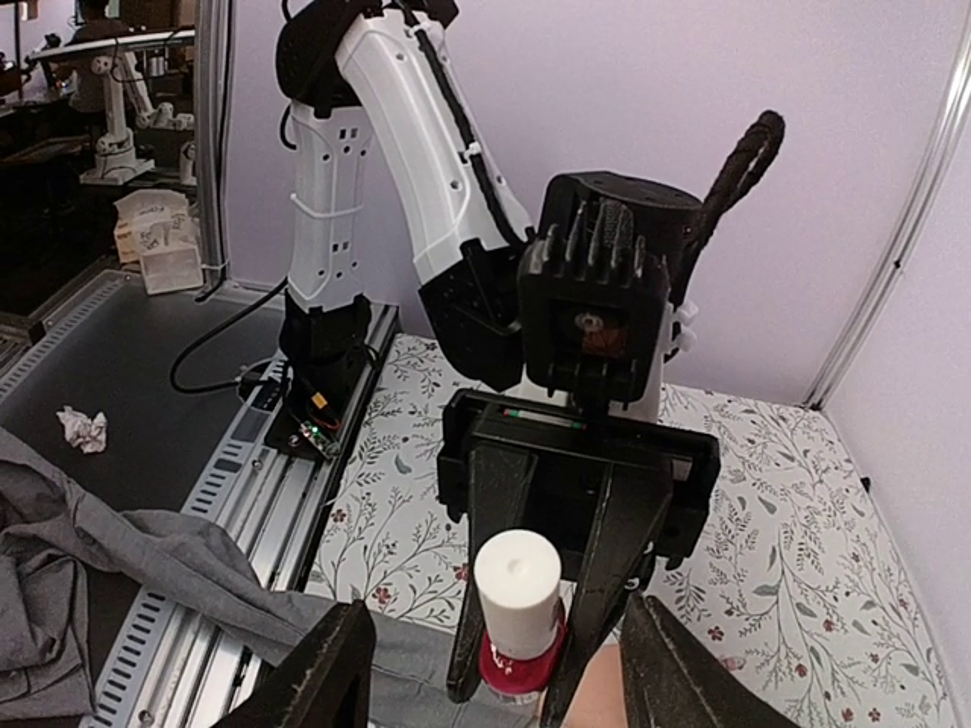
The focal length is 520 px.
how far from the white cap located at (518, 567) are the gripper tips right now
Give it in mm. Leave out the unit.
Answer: 18
